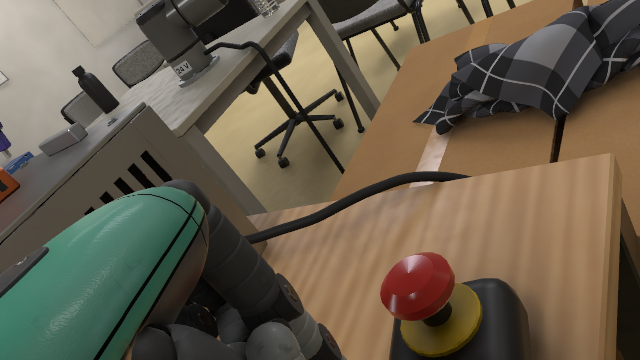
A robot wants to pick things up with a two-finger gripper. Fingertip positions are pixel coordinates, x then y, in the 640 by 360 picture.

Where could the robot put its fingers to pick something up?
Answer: [[389, 352], [489, 282]]

